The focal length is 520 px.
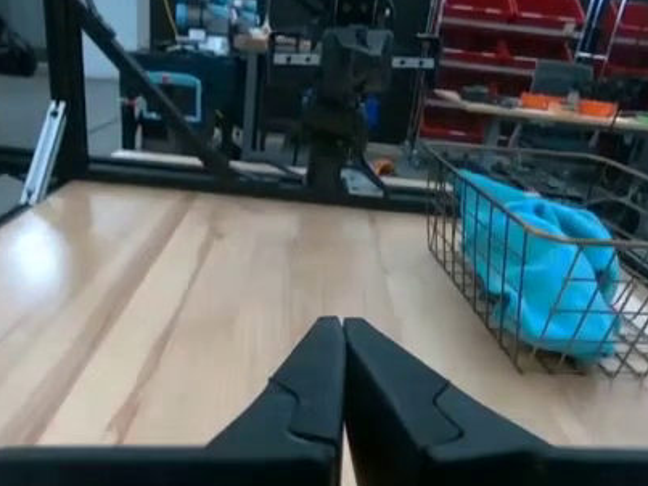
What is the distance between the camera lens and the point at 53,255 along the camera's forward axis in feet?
1.643

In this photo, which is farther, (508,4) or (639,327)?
(508,4)

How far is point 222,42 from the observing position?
2.480 meters

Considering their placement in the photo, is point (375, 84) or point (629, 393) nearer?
point (629, 393)

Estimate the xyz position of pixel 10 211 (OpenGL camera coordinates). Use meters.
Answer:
(-0.362, 0.036, -0.581)

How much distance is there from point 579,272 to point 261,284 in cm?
27.3

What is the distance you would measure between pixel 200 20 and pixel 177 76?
0.297 meters

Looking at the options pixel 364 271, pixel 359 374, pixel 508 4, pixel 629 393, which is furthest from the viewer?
pixel 508 4

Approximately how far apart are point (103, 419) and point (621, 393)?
371 millimetres

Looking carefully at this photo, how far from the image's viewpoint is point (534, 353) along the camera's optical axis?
1.447 feet

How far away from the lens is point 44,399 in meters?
0.318

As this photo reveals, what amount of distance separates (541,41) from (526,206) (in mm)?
3991

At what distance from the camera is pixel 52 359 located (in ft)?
1.162

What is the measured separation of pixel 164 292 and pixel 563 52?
424.2 cm

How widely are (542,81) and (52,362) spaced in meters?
3.529

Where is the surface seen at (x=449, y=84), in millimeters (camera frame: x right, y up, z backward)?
(918, 1168, -3922)

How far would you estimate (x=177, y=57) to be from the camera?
7.829ft

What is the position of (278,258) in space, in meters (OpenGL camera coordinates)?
(-0.049, -0.016, -0.555)

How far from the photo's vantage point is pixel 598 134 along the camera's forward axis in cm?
347.6

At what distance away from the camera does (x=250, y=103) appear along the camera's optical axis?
2609 mm

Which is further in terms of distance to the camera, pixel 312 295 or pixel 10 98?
pixel 10 98

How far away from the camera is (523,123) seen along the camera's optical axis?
10.001ft

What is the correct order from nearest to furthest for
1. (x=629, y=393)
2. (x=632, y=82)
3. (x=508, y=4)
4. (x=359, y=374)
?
(x=359, y=374)
(x=629, y=393)
(x=632, y=82)
(x=508, y=4)
